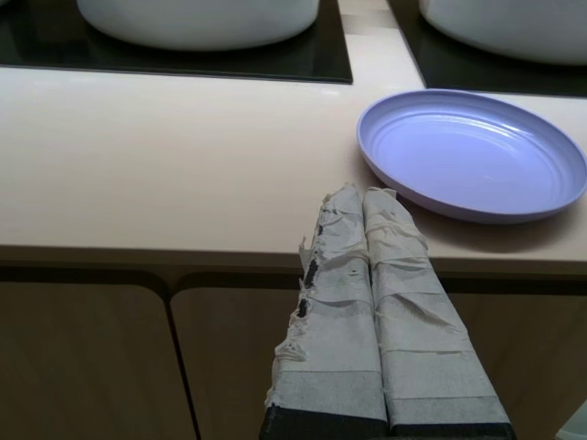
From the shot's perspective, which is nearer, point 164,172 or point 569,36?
point 164,172

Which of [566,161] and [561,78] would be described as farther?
[561,78]

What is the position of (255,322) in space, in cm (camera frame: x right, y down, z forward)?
(-2.9, 8.2, 37.9)

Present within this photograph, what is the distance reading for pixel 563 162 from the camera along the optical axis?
40.3cm

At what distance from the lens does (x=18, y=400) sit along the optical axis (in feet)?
1.508

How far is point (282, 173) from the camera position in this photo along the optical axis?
409mm

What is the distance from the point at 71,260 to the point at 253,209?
0.134m

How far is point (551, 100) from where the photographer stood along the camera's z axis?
53.9 centimetres

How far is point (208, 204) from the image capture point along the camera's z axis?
375 millimetres

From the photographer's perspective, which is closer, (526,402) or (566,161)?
(566,161)

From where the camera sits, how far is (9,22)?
621 millimetres

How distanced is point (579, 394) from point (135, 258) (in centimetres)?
43.9

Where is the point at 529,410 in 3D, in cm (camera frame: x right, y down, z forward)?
(24.8, 20.0, 47.5)

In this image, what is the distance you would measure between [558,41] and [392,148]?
1.047ft

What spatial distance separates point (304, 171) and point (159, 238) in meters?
0.135

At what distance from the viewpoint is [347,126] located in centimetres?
47.1

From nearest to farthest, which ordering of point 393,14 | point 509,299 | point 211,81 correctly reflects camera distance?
1. point 509,299
2. point 211,81
3. point 393,14

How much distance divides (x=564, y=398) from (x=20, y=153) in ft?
1.838

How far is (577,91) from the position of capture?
1.829 ft

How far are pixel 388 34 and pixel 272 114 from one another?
277mm

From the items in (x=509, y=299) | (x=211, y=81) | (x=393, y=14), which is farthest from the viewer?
(x=393, y=14)

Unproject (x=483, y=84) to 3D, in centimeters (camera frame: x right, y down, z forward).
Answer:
(22.8, -16.2, 55.8)

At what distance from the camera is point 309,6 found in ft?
1.927
